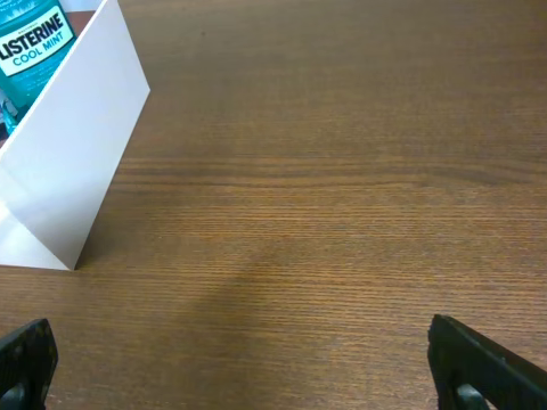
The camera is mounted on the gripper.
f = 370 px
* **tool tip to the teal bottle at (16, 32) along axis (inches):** 8
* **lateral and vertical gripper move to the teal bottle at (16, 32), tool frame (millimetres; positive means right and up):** -146, 74
